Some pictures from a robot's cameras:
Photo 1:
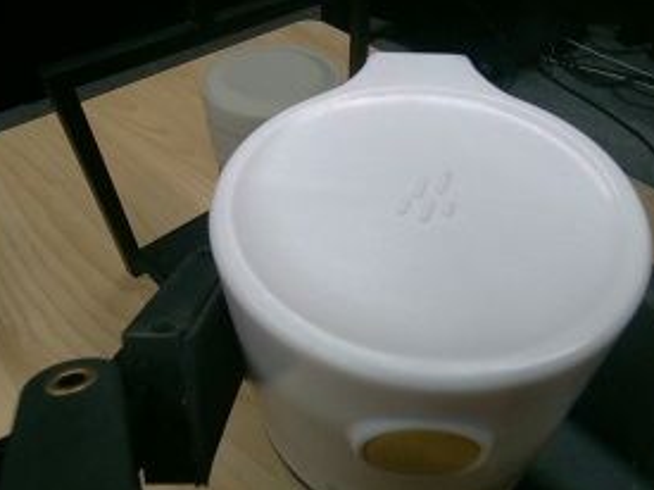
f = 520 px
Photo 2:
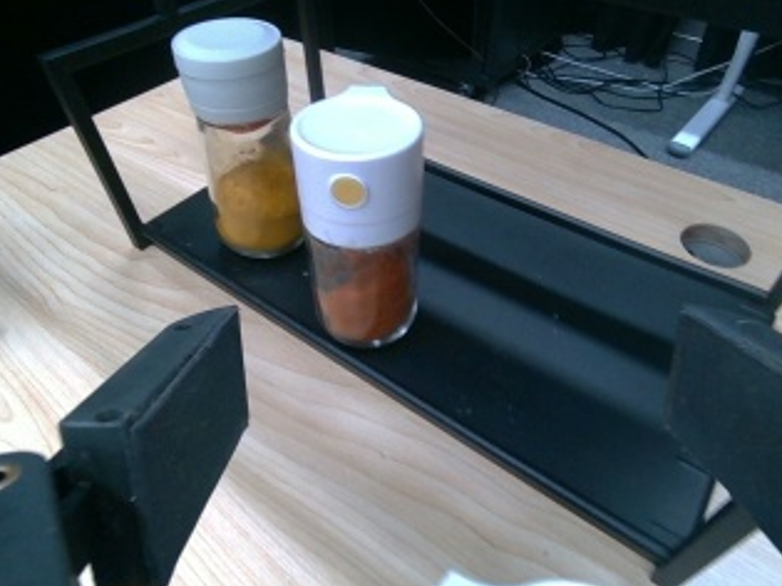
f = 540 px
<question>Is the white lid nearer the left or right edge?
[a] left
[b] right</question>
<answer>a</answer>
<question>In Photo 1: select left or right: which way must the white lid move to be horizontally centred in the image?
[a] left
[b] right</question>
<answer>a</answer>
